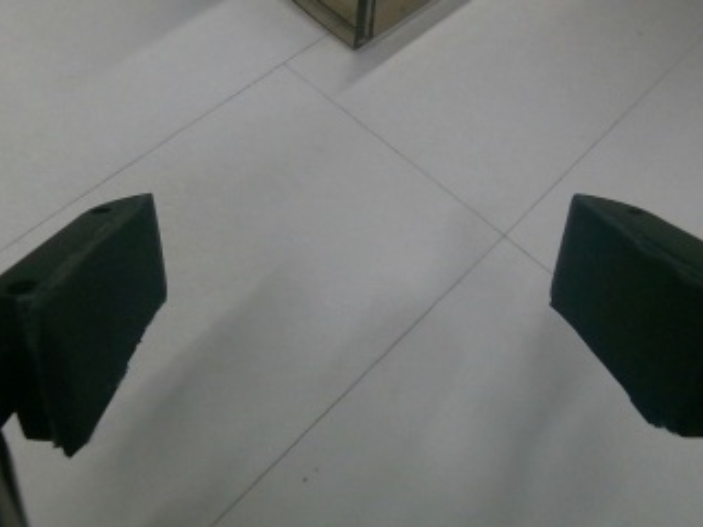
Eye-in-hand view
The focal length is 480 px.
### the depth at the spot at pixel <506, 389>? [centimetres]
11.5

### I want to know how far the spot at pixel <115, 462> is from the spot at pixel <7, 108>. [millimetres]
118

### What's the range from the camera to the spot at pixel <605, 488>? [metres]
0.107

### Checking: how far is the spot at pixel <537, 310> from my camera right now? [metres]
0.124

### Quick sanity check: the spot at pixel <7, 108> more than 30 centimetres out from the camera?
No.

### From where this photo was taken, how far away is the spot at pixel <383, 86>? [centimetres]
15.5

